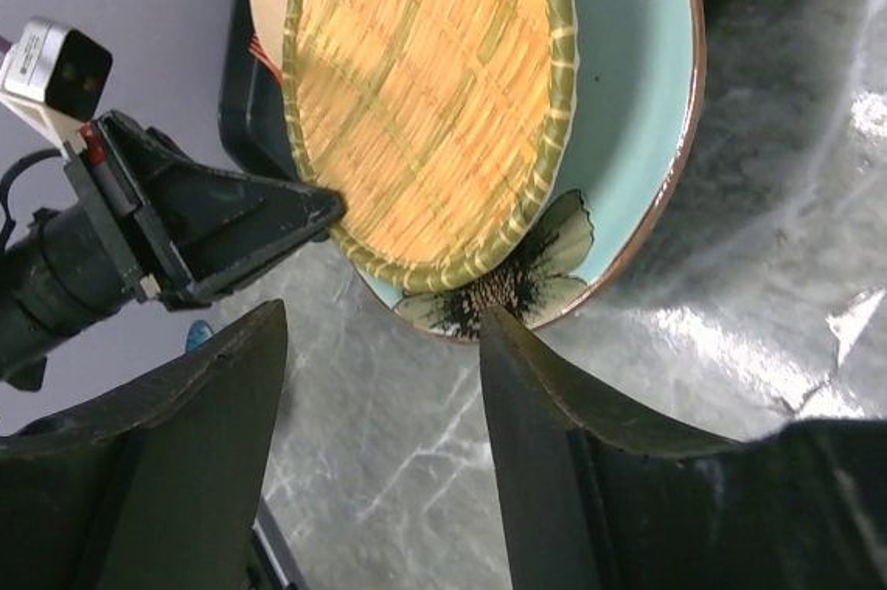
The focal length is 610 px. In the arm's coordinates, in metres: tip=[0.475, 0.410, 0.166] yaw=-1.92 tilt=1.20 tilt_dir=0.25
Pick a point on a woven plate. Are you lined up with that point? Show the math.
Woven plate: at (429, 34)
Where the gripper would land, going straight down: (700, 289)
Error right in the picture ≈ -0.074 m
Error up in the picture ≈ 0.103 m
Picture right, in the arm's axes = (cos(yaw), sin(yaw)) = (cos(-1.92), sin(-1.92)) = (-0.342, -0.940)
Picture up, in the arm's axes = (-sin(yaw), cos(yaw)) = (0.940, -0.342)
Move = error right × picture right + error up × picture up = -0.074 × (-0.342, -0.940) + 0.103 × (0.940, -0.342) = (0.122, 0.034) m
Goal = tip + move = (0.475, 0.410) + (0.122, 0.034) = (0.597, 0.444) m
Length of the move = √(0.122² + 0.034²) = 0.127 m
Lined up (within 0.02 m)? 0.127 ≥ 0.02, so no
